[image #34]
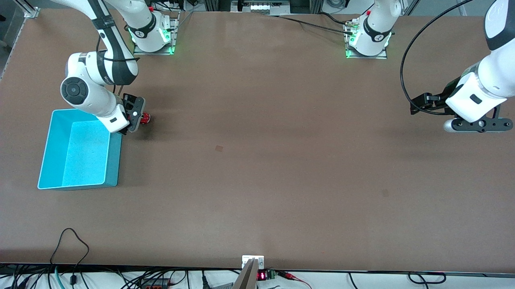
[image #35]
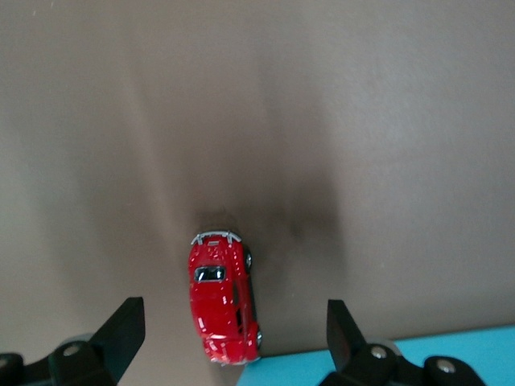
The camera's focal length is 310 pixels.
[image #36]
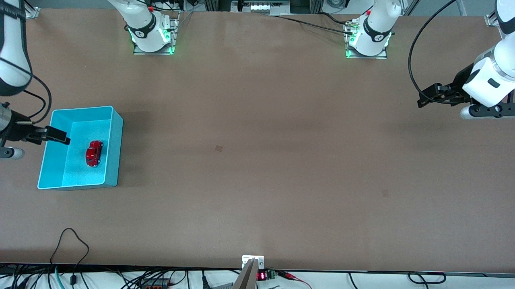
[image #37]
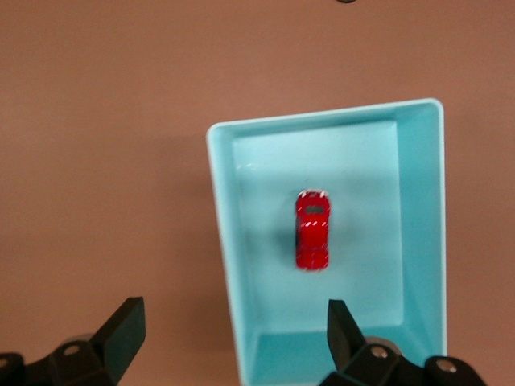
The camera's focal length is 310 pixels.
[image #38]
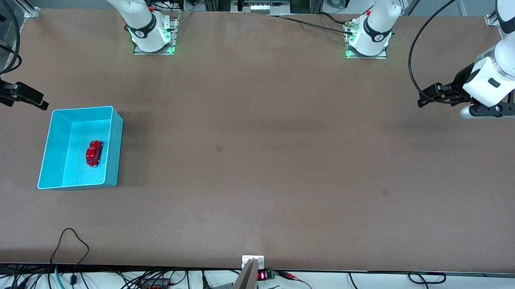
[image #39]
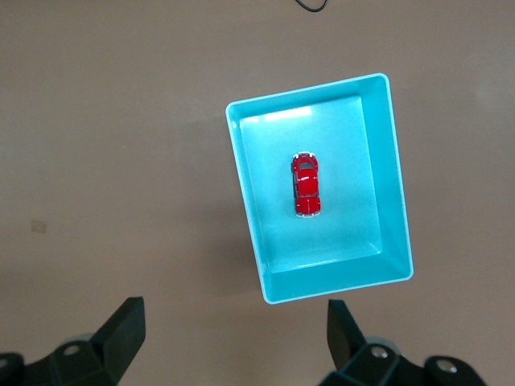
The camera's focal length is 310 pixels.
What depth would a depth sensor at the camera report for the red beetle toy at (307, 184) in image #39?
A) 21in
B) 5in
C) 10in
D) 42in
A
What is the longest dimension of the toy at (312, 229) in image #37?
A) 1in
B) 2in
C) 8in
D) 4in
D
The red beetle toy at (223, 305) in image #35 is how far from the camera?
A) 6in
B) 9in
B
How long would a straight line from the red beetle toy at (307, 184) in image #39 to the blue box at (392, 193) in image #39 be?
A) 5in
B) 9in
A
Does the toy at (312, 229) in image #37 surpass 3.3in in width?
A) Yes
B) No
B
